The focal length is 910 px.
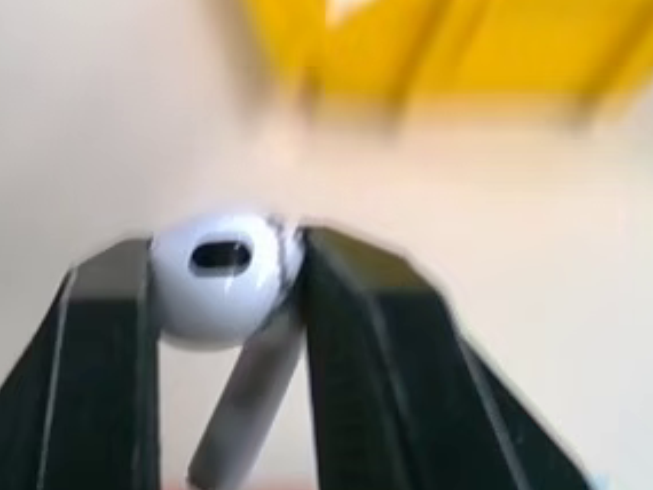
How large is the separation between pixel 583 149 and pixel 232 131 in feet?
0.493

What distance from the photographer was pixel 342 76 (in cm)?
33.5

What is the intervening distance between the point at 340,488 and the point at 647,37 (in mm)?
337

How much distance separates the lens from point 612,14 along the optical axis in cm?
35.7

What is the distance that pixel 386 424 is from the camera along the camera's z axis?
6.9 centimetres

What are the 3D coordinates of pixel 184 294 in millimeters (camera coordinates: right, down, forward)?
(-15, 5, 93)

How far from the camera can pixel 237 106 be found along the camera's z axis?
0.348 meters

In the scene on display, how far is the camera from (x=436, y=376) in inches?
2.83

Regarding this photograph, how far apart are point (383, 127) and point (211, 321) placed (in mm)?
278

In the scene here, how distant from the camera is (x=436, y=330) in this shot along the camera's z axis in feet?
0.250

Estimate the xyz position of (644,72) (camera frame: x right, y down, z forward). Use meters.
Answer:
(0.130, -0.073, 0.394)

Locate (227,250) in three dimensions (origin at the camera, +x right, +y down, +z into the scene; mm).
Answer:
(-11, 0, 96)

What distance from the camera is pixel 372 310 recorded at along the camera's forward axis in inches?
3.07

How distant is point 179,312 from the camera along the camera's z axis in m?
0.094

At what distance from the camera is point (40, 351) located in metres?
0.071

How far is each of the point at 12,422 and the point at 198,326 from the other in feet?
0.102
